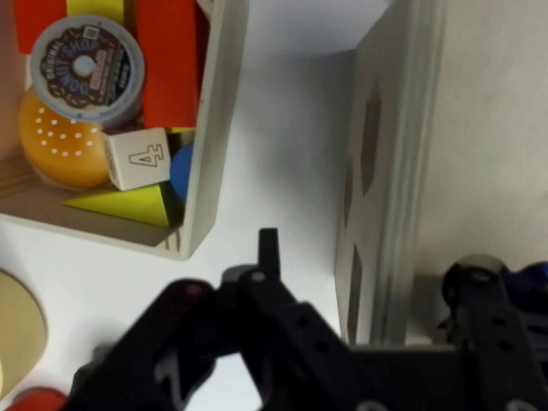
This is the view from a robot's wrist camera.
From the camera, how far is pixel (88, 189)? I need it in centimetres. 25.1 centimetres or so.
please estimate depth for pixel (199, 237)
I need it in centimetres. Pixel (199, 237) sits about 22.3 centimetres away.
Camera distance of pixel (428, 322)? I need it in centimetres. About 14.0 centimetres.
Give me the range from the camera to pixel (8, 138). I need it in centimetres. It's 24.2 centimetres away.
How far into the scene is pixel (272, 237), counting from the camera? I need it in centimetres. About 15.4 centimetres from the camera.
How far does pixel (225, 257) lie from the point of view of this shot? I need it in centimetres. About 26.6 centimetres.
